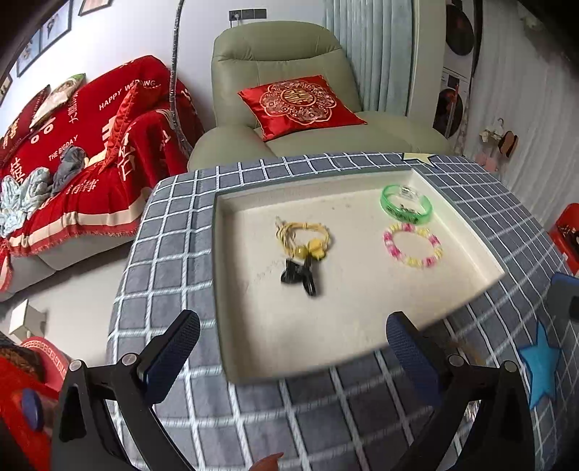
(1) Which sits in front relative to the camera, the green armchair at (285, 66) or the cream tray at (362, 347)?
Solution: the cream tray
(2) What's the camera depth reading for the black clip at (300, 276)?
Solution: 0.199 meters
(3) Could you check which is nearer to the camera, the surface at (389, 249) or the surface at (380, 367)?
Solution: the surface at (380, 367)
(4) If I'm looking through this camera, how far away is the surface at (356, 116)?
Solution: 0.789 meters
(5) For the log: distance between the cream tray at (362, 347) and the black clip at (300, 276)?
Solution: 0.082 meters
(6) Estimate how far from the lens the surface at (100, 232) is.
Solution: 0.679 meters
